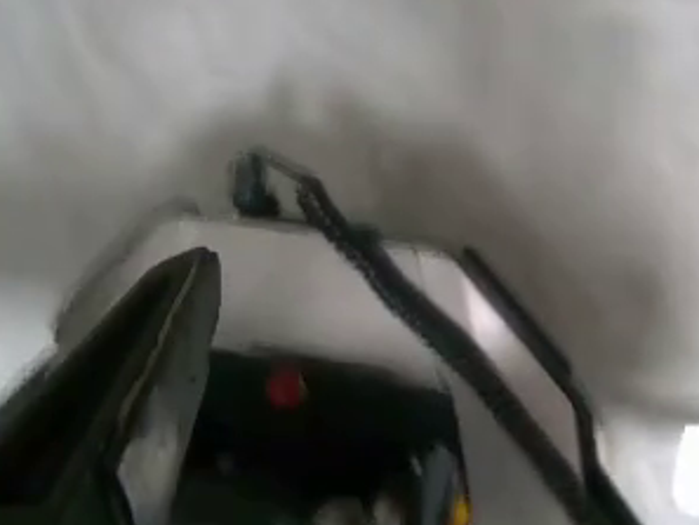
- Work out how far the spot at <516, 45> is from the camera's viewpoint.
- Roughly 75.7cm.
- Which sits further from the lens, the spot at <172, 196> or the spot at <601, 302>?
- The spot at <172, 196>.
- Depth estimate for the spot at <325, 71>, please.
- Roughly 83.2cm.
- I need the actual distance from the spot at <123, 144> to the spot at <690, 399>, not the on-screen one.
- Roughly 67.8cm.
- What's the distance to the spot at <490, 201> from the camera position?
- Roughly 77.8cm.
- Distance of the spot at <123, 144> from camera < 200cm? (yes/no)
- Yes.
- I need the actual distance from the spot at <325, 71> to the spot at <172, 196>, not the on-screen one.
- Roughly 22.8cm.
